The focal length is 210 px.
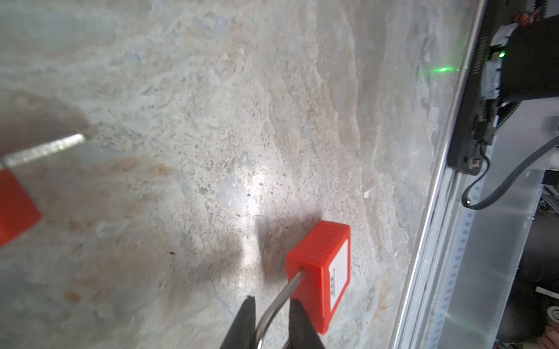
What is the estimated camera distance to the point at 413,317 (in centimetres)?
24.2

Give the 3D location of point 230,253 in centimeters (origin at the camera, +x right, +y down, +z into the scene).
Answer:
(-2.6, 3.9, 10.6)

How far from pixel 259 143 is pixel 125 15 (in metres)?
0.07

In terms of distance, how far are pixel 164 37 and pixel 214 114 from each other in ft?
0.10

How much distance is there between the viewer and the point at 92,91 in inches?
2.79

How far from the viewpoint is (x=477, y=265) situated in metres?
0.34

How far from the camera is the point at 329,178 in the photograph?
0.14 meters

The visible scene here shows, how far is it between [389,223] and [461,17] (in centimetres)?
18.4

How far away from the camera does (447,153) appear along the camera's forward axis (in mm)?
222

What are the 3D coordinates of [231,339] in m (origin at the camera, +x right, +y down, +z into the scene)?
(-0.016, 0.050, 0.063)

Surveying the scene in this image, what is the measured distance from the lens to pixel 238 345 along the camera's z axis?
0.198ft

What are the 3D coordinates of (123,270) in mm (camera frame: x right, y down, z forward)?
(-65, 37, 81)

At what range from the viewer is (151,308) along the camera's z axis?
88mm

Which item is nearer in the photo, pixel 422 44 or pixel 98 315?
pixel 98 315

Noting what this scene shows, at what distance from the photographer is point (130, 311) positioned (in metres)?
0.08

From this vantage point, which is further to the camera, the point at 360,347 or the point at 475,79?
the point at 475,79

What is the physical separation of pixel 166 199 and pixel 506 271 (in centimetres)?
69.1

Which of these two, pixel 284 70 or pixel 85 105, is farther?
pixel 284 70

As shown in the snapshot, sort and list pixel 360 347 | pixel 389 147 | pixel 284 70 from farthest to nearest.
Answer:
pixel 360 347 > pixel 389 147 > pixel 284 70

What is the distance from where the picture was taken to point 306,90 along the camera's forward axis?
120 mm

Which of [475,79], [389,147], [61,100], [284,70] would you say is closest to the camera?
[61,100]

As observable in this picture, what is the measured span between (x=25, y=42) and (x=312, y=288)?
0.13 metres

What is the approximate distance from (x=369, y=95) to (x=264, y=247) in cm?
11.9
